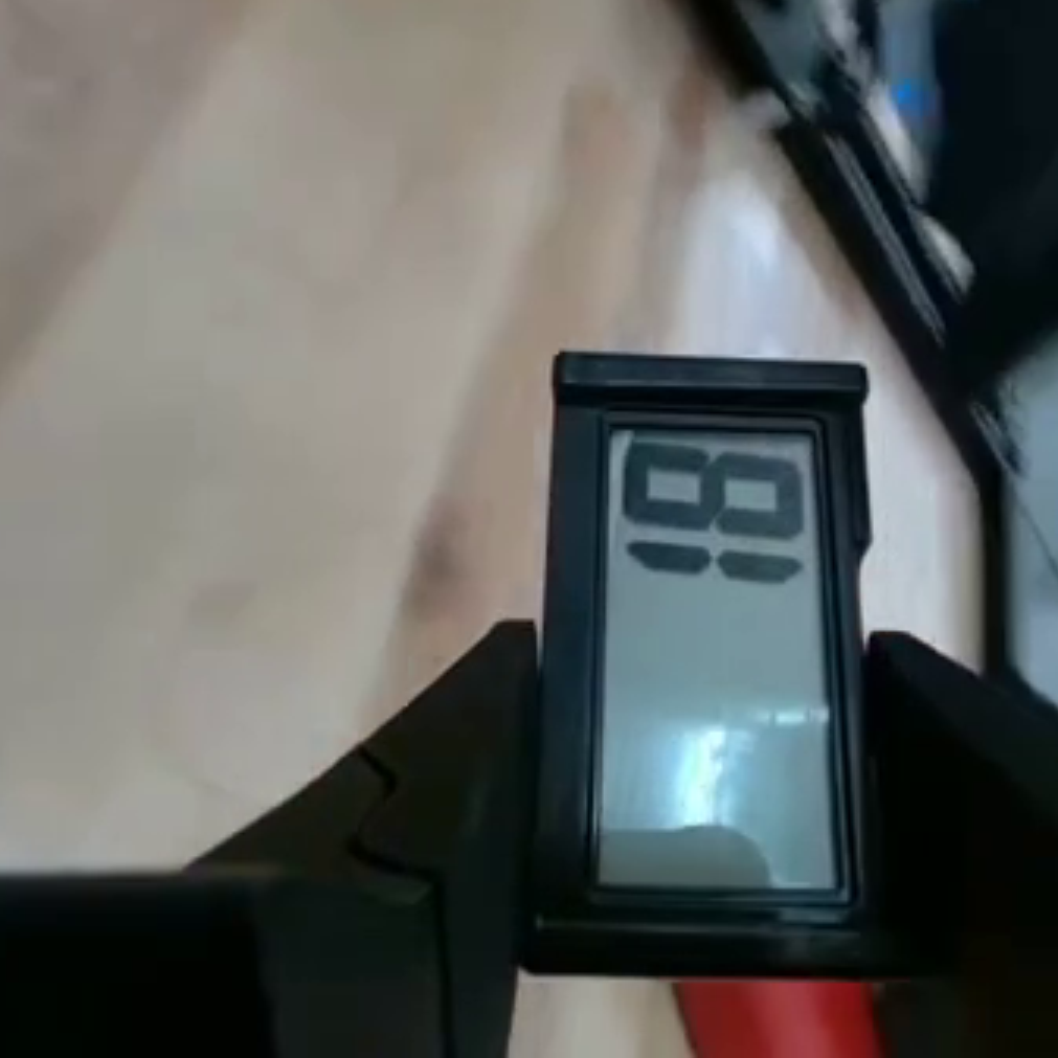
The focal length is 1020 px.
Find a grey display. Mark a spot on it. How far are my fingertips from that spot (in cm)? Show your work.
Where the fingertips would meet: pixel (709, 672), depth: about 10.9 cm
Grey display: pixel (717, 714), depth: about 9.5 cm
Forward = object depth - fingertip depth = 9.5 - 10.9 = -1.4 cm
Right of the fingertips: about -0.1 cm
Down from the fingertips: about 0.2 cm
Total distance = sqrt(forward^2 + right^2 + down^2) = sqrt((-1.4)^2 + (-0.1)^2 + 0.2^2) = 1.4 cm
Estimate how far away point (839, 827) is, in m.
0.09
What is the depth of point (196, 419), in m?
0.18
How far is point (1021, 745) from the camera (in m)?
0.08
